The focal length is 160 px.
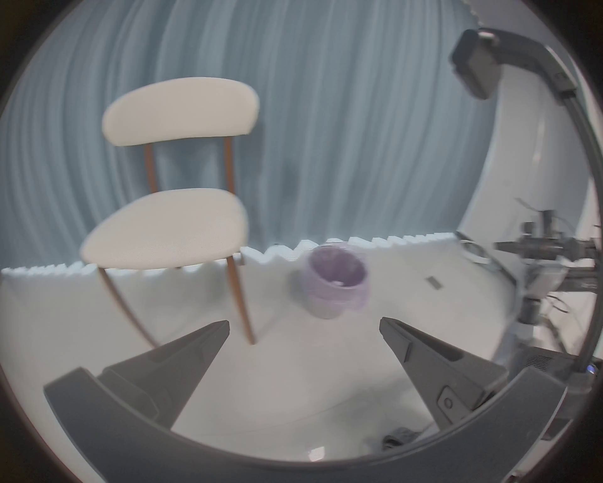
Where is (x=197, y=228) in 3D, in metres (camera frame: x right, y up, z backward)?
(-0.215, 0.028, -0.301)

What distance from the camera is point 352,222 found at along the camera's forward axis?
3.332 ft

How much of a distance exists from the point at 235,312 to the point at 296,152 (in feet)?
2.362

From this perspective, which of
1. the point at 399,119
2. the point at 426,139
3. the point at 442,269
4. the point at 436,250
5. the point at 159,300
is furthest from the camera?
the point at 436,250

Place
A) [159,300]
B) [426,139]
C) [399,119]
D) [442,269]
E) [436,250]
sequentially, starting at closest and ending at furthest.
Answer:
[159,300] → [399,119] → [426,139] → [442,269] → [436,250]

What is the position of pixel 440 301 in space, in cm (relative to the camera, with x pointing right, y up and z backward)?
(84.7, -36.1, -77.0)

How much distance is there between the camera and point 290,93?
51.6cm

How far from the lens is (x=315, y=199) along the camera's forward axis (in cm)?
88.2

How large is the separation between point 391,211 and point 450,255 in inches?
36.11

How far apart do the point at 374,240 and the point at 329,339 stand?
891mm

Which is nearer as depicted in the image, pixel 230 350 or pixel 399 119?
pixel 230 350

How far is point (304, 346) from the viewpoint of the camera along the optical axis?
0.534 metres

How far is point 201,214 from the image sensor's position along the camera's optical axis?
1.131 ft

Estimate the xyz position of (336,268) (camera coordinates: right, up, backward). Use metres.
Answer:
(0.154, -0.113, -0.689)

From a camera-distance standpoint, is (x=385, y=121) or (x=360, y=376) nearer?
(x=360, y=376)

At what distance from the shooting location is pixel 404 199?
1.022 metres

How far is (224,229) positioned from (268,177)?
1.408 feet

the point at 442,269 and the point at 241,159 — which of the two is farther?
the point at 442,269

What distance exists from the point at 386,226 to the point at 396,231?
148 mm

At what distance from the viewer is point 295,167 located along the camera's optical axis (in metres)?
0.683

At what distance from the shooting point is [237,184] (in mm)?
718

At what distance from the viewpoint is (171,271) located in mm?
713

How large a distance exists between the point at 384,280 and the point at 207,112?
1100 millimetres
